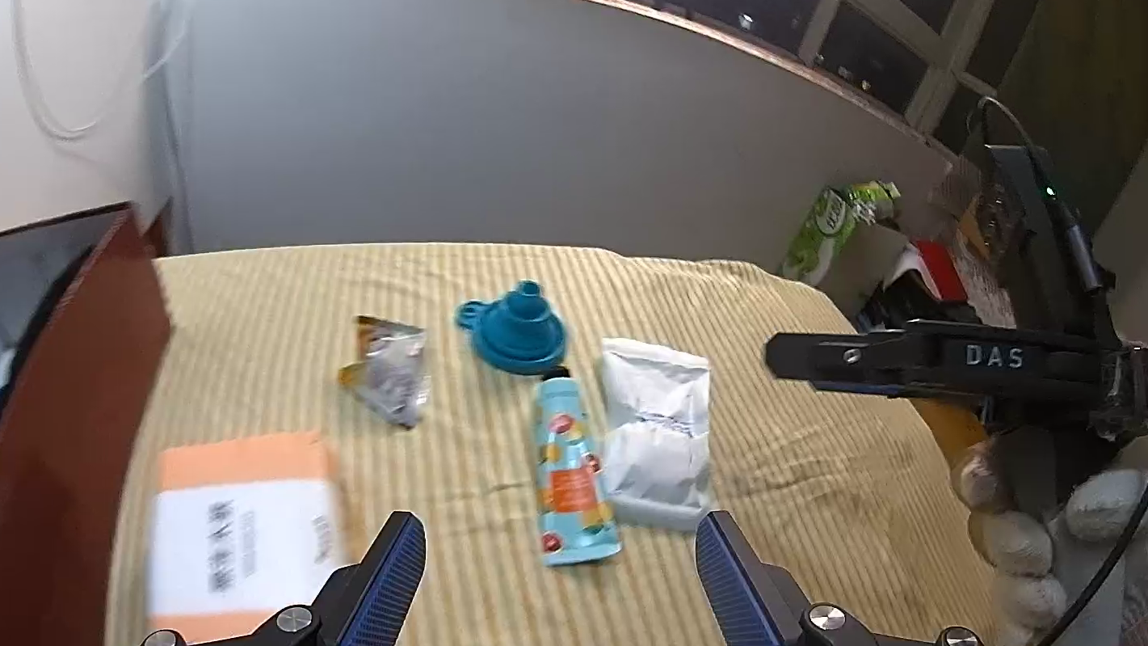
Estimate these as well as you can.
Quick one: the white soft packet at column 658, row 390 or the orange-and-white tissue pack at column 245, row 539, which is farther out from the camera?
The white soft packet.
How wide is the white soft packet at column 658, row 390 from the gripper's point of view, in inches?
About 2.4 in.
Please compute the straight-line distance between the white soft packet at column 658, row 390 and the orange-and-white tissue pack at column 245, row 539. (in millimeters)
About 242 mm.
